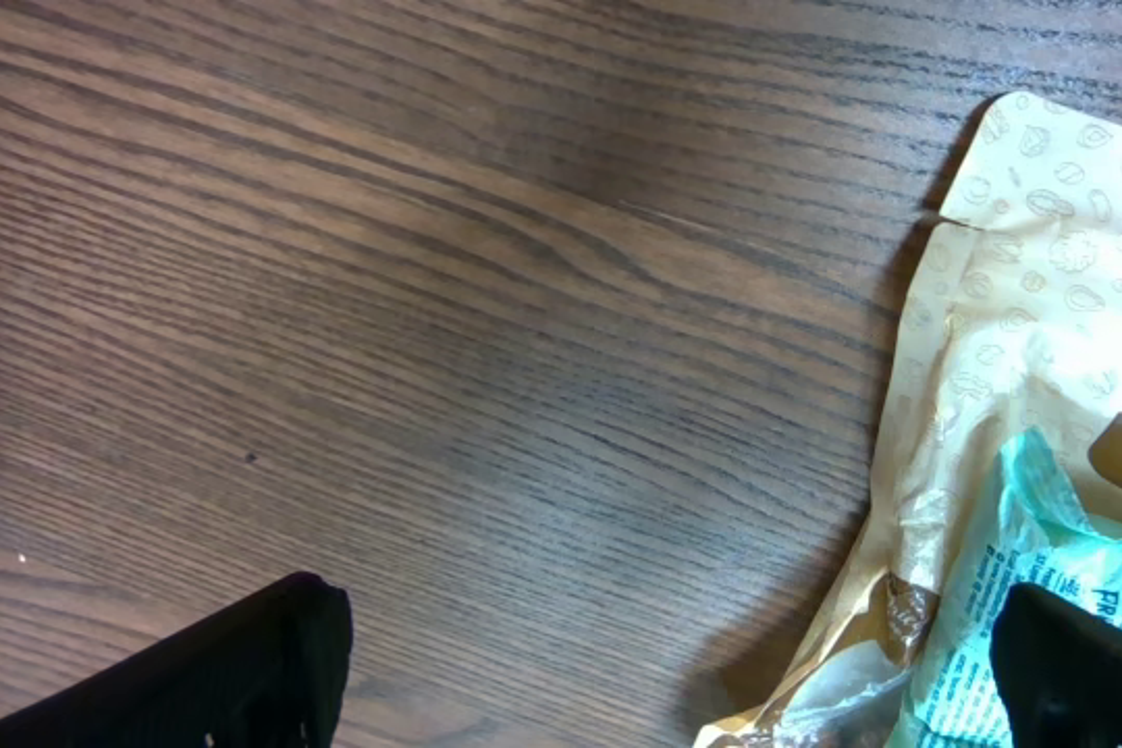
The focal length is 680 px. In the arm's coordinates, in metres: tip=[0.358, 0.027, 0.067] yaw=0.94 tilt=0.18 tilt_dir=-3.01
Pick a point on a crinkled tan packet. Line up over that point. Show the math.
Crinkled tan packet: pixel (1056, 266)
Where the gripper would land: (699, 418)
Gap right in the image: about 0.072 m
Gap up in the image: about 0.042 m
Image right, in the arm's axes = (cos(yaw), sin(yaw)) = (cos(0.94), sin(0.94)) = (0.590, 0.808)
Image up, in the arm's axes = (-sin(yaw), cos(yaw)) = (-0.808, 0.590)
Move = gap right * image right + gap up * image up = 0.072 * (0.590, 0.808) + 0.042 * (-0.808, 0.590) = (0.009, 0.083) m
Goal = tip + move = (0.358, 0.027) + (0.009, 0.083) = (0.367, 0.110) m
Length of the move = sqrt(0.009^2 + 0.083^2) = 0.083 m
Lined up before the move (within 0.02 m)? 0.083 >= 0.02, so no
